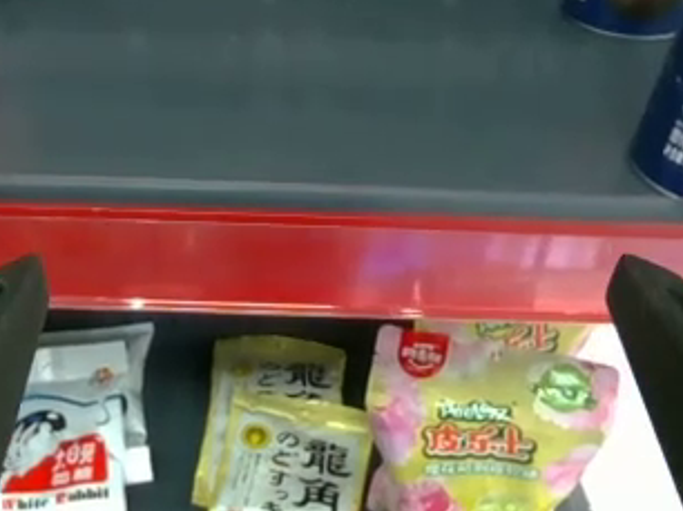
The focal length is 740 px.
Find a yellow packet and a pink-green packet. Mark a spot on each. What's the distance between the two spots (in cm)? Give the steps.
Yellow packet: pixel (282, 471), depth ~ 64.2 cm
Pink-green packet: pixel (483, 440), depth ~ 54.0 cm
Offset in the image plane ~ 15.3 cm
Depth offset = 64.2 - 54.0 = 10.2 cm
Straight-line distance = sqrt(offset in the image plane**2 + depth offset**2) = sqrt(15.3**2 + 10.2**2) = 18.4 cm
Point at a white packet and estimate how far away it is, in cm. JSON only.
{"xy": [68, 460], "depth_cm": 62.8}
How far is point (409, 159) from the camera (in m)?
0.29
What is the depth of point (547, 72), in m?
0.34
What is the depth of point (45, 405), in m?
0.66
